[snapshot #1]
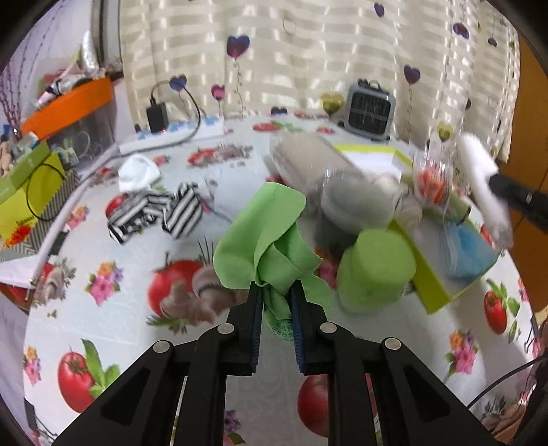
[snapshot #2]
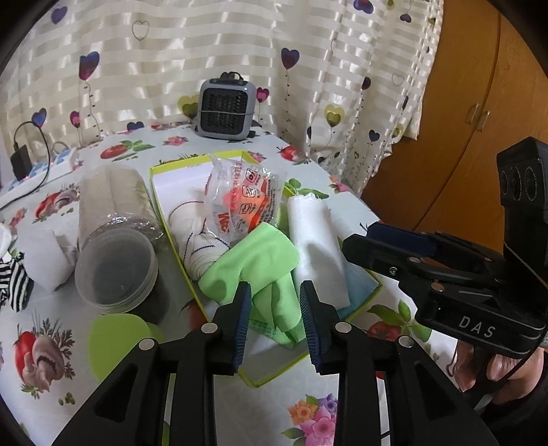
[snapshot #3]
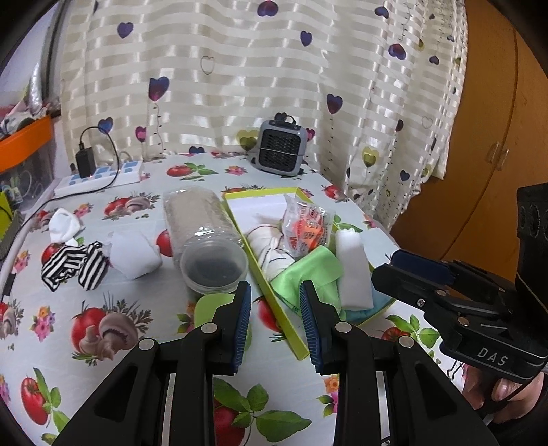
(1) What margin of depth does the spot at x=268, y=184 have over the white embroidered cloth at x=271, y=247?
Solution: 22.9 centimetres
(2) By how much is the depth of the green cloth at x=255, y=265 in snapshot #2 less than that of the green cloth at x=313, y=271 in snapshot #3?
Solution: 7.5 centimetres
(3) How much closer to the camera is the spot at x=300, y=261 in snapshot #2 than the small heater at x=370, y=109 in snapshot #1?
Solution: 22.7 centimetres
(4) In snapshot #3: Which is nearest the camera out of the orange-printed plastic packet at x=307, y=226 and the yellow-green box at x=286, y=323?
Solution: the yellow-green box
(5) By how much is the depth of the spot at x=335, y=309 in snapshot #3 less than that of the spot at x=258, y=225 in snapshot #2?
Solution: 8.4 centimetres
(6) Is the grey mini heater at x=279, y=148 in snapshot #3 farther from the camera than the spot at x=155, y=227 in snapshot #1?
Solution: yep
